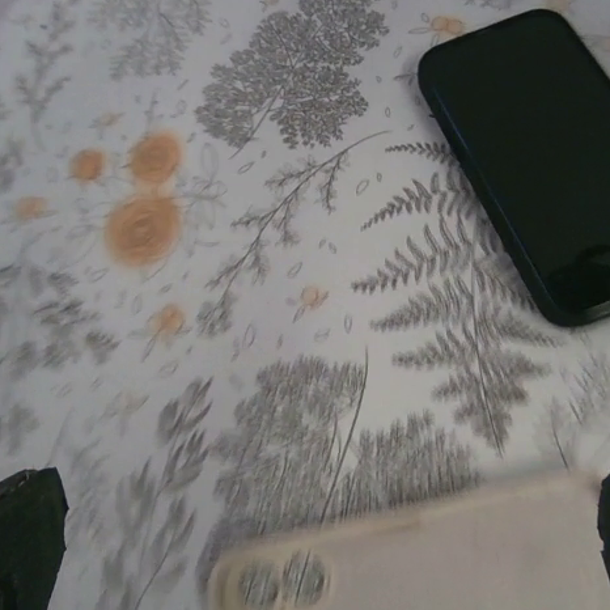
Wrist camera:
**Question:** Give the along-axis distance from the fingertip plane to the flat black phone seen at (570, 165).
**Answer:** ~0.172 meters

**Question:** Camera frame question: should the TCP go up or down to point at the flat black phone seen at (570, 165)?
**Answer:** up

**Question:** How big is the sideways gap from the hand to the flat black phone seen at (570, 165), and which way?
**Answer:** 0.103 meters right

